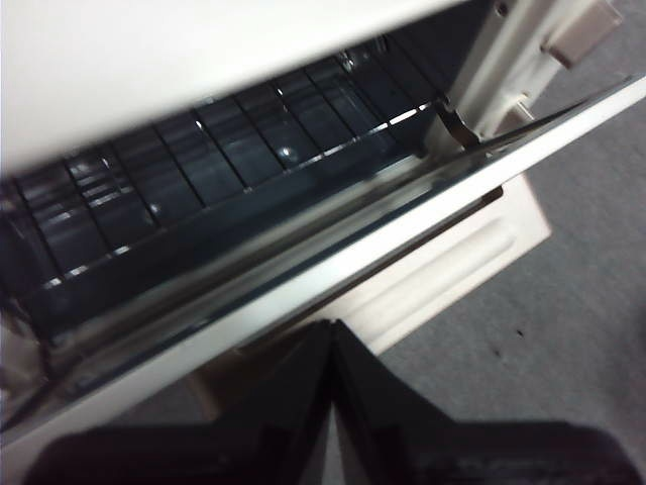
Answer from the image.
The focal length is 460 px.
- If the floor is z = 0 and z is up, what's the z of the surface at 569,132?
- It's 19 cm up.
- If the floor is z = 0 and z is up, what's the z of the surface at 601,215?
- Its height is 0 cm.
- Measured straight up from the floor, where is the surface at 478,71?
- Its height is 14 cm.
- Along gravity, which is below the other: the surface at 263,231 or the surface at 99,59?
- It's the surface at 263,231.
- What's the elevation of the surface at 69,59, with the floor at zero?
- It's 20 cm up.
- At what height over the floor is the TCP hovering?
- The tips are 18 cm up.
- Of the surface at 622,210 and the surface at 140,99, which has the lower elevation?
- The surface at 622,210 is lower.
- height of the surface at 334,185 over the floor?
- Its height is 7 cm.
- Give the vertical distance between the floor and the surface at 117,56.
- It's 20 cm up.
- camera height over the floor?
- It's 30 cm up.
